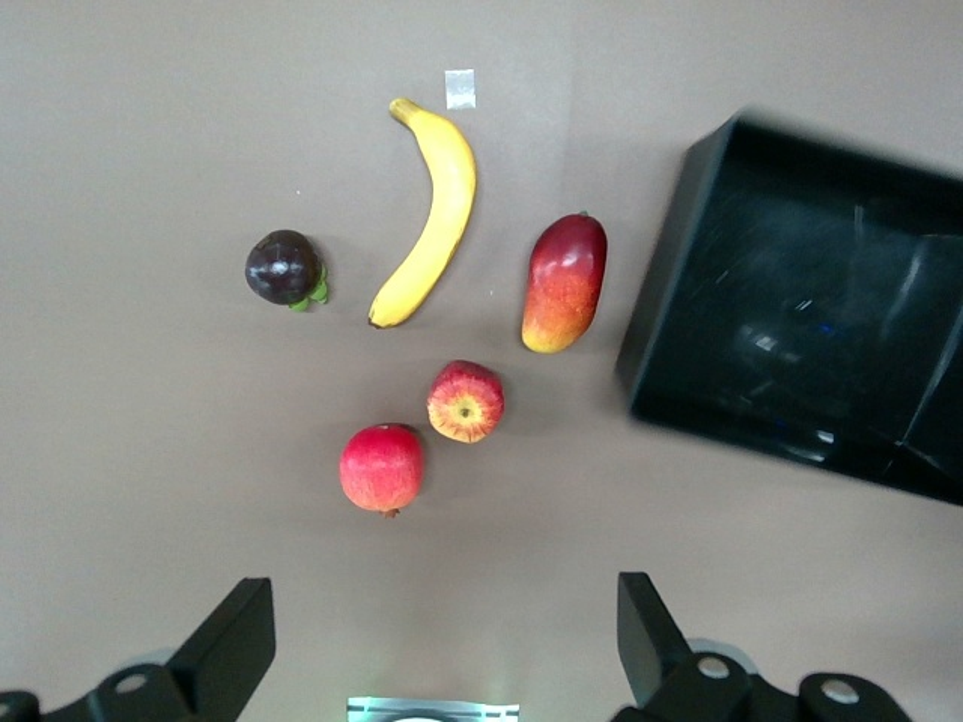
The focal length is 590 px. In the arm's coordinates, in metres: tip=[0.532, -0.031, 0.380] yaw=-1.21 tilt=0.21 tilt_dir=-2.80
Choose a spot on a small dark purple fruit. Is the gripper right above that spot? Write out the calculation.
Small dark purple fruit: pixel (286, 271)
Where the gripper would land: (476, 312)
Offset right in the image ≈ -0.152 m
Offset up in the image ≈ 0.048 m
Image right, in the arm's axes = (cos(yaw), sin(yaw)) = (cos(-1.21), sin(-1.21)) = (0.353, -0.936)
Image up, in the arm's axes = (-sin(yaw), cos(yaw)) = (0.936, 0.353)
Move = offset right × image right + offset up × image up = -0.152 × (0.353, -0.936) + 0.048 × (0.936, 0.353) = (-0.009, 0.159) m
New position = tip + move = (0.532, -0.031) + (-0.009, 0.159) = (0.523, 0.128) m
Distance to move = √((-0.009)² + 0.159²) = 0.159 m
Lined up (within 0.02 m)? 0.159 ≥ 0.02, so no
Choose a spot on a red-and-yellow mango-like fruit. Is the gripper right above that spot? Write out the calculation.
Red-and-yellow mango-like fruit: pixel (566, 263)
Where the gripper would land: (476, 312)
Offset right in the image ≈ 0.074 m
Offset up in the image ≈ 0.050 m
Image right, in the arm's axes = (cos(yaw), sin(yaw)) = (cos(-1.21), sin(-1.21)) = (0.353, -0.936)
Image up, in the arm's axes = (-sin(yaw), cos(yaw)) = (0.936, 0.353)
Move = offset right × image right + offset up × image up = 0.074 × (0.353, -0.936) + 0.050 × (0.936, 0.353) = (0.073, -0.052) m
New position = tip + move = (0.532, -0.031) + (0.073, -0.052) = (0.605, -0.083) m
Distance to move = √(0.073² + (-0.052)²) = 0.090 m
Lined up (within 0.02 m)? 0.090 ≥ 0.02, so no
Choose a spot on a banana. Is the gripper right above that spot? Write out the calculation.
Banana: pixel (446, 151)
Where the gripper would land: (476, 312)
Offset right in the image ≈ -0.021 m
Offset up in the image ≈ 0.138 m
Image right, in the arm's axes = (cos(yaw), sin(yaw)) = (cos(-1.21), sin(-1.21)) = (0.353, -0.936)
Image up, in the arm's axes = (-sin(yaw), cos(yaw)) = (0.936, 0.353)
Move = offset right × image right + offset up × image up = -0.021 × (0.353, -0.936) + 0.138 × (0.936, 0.353) = (0.122, 0.068) m
New position = tip + move = (0.532, -0.031) + (0.122, 0.068) = (0.654, 0.037) m
Distance to move = √(0.122² + 0.068²) = 0.140 m
Lined up (within 0.02 m)? 0.140 ≥ 0.02, so no
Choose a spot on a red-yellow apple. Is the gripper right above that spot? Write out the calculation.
Red-yellow apple: pixel (467, 397)
Where the gripper would land: (476, 312)
Offset right in the image ≈ -0.007 m
Offset up in the image ≈ -0.059 m
Image right, in the arm's axes = (cos(yaw), sin(yaw)) = (cos(-1.21), sin(-1.21)) = (0.353, -0.936)
Image up, in the arm's axes = (-sin(yaw), cos(yaw)) = (0.936, 0.353)
Move = offset right × image right + offset up × image up = -0.007 × (0.353, -0.936) + (-0.059) × (0.936, 0.353) = (-0.058, -0.014) m
New position = tip + move = (0.532, -0.031) + (-0.058, -0.014) = (0.474, -0.045) m
Distance to move = √((-0.058)² + (-0.014)²) = 0.060 m
Lined up (within 0.02 m)? 0.060 ≥ 0.02, so no
